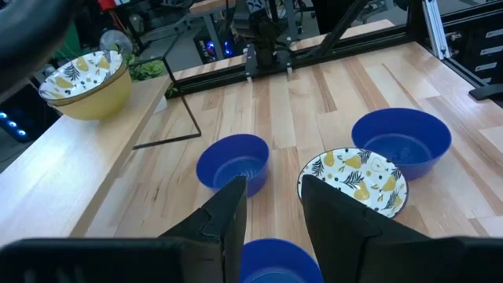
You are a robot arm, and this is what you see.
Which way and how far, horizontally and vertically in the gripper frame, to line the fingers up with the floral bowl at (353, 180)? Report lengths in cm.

12.7 to the right / 11.1 down

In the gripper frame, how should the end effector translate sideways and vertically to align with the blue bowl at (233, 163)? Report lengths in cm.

4.8 to the left / 13.6 down

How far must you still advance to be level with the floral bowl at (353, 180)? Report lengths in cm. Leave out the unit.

21.6

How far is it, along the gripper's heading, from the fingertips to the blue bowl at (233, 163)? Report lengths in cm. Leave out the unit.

32.5

